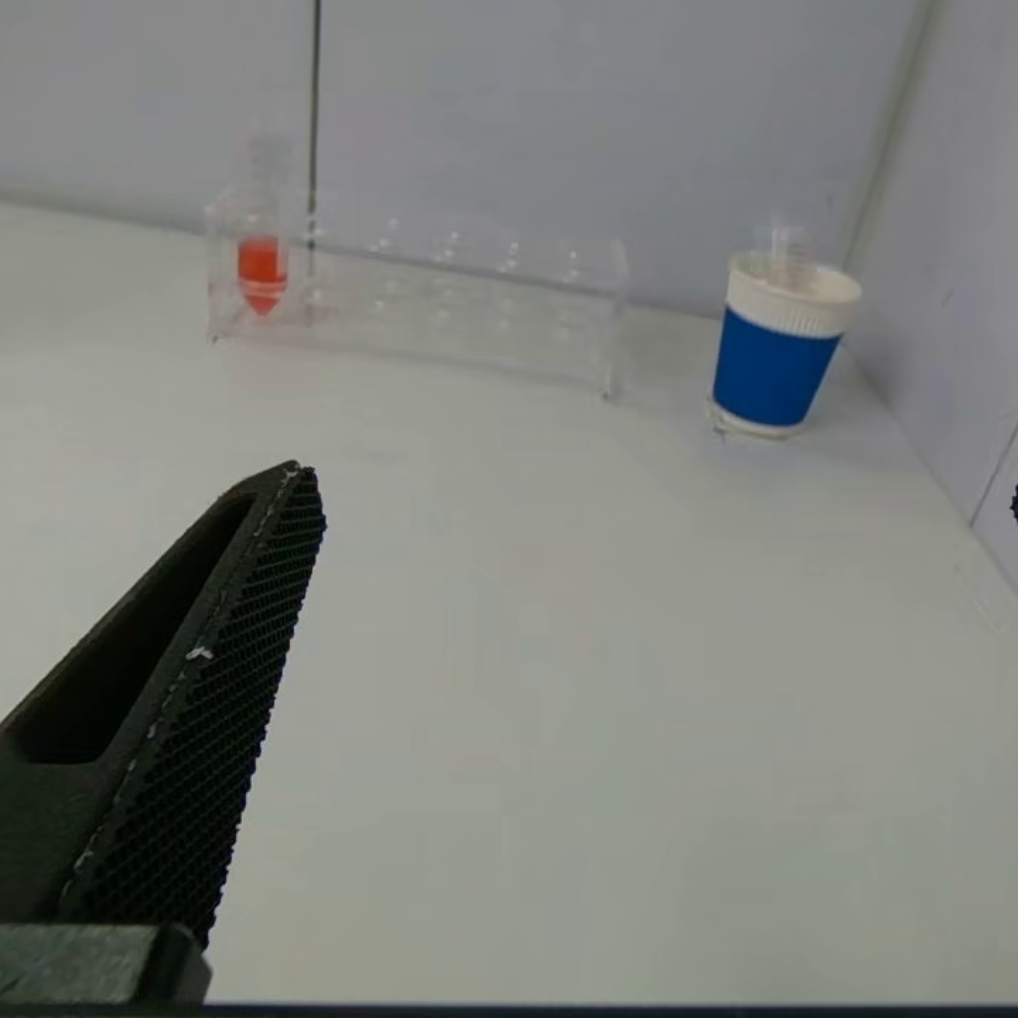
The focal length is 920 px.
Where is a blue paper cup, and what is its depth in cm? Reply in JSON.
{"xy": [782, 323], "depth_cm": 50.3}
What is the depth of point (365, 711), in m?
0.309
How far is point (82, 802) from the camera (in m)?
0.073
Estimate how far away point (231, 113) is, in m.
0.636
